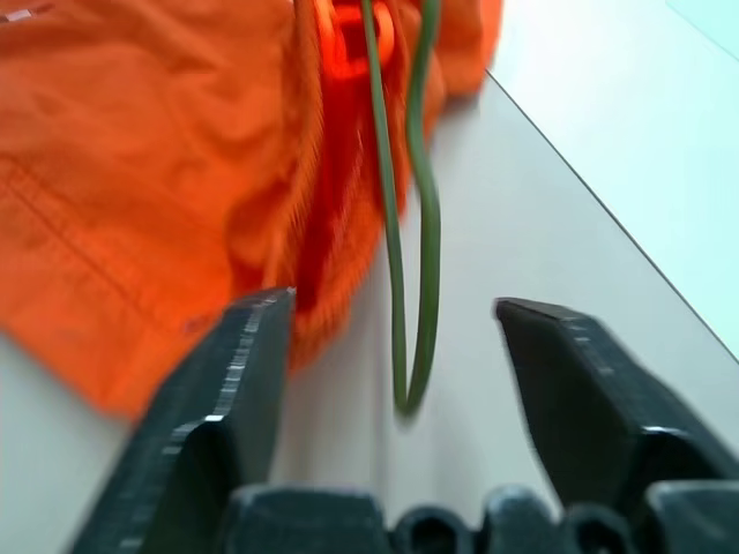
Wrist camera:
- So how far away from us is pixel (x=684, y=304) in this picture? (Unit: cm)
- approx. 19.7 centimetres
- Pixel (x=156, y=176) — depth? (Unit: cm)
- approx. 18.8 centimetres
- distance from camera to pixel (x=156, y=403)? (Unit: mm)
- approx. 60 millimetres
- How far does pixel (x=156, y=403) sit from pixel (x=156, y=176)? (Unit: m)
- approx. 0.152 metres
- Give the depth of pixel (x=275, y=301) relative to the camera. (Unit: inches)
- approx. 3.3 inches
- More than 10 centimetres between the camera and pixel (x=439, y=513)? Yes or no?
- no
